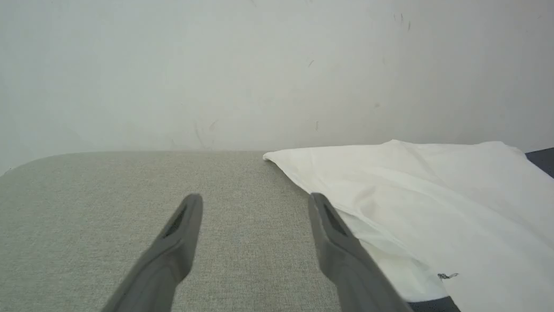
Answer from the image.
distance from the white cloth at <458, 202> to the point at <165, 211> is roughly 311 mm
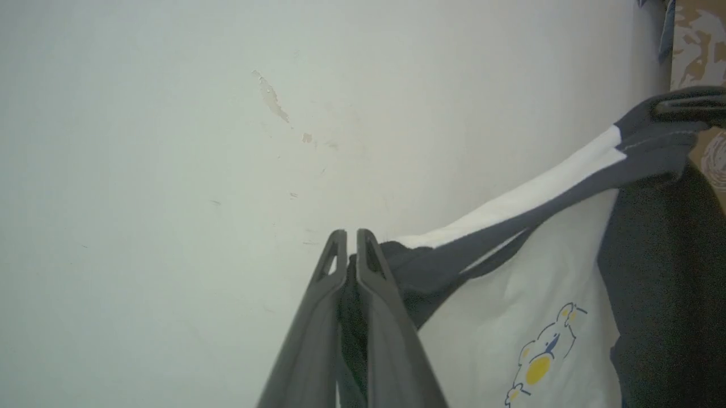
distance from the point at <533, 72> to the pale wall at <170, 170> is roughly 595 mm
